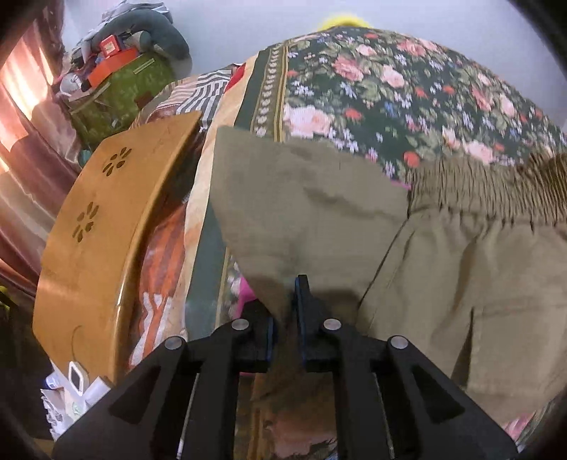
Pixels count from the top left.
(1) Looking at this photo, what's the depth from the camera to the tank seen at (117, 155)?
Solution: not found
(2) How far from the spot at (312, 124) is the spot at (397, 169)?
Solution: 10.0 cm
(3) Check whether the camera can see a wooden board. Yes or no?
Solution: yes
